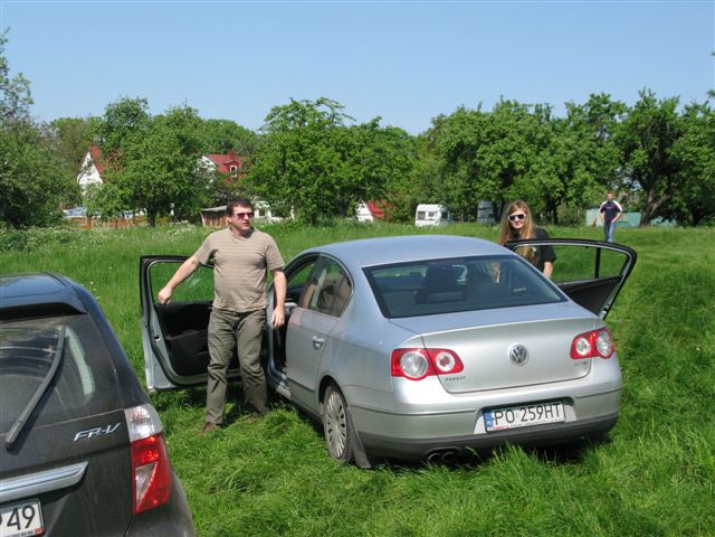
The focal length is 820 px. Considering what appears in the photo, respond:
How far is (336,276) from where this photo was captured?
6.24 meters

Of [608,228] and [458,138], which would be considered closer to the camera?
[608,228]

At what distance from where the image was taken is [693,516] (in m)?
4.26

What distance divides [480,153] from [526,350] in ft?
209

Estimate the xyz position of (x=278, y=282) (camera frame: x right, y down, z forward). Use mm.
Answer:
(-662, 117, 6922)

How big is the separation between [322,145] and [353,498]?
36.5 meters

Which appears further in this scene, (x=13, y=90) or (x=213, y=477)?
(x=13, y=90)

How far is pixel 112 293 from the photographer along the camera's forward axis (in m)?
15.0

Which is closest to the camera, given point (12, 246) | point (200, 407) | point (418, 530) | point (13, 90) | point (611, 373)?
point (418, 530)

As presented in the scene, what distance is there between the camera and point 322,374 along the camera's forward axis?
586 cm

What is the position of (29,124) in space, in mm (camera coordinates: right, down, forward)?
(-15135, -6627, 38031)

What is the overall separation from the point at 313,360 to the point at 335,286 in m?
0.58

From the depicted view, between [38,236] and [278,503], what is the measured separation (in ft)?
81.0

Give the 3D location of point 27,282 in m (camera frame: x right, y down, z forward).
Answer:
(-1.51, 0.06, 3.77)

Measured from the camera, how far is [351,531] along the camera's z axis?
4.41m

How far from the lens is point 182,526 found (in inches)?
123

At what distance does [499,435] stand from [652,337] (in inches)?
203

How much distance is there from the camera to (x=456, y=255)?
6.01m

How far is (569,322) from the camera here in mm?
5152

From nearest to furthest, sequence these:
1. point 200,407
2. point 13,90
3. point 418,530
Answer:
point 418,530 → point 200,407 → point 13,90

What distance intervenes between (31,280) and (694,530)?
347 centimetres

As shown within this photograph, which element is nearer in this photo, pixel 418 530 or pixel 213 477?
pixel 418 530

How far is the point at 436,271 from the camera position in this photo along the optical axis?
5863 millimetres
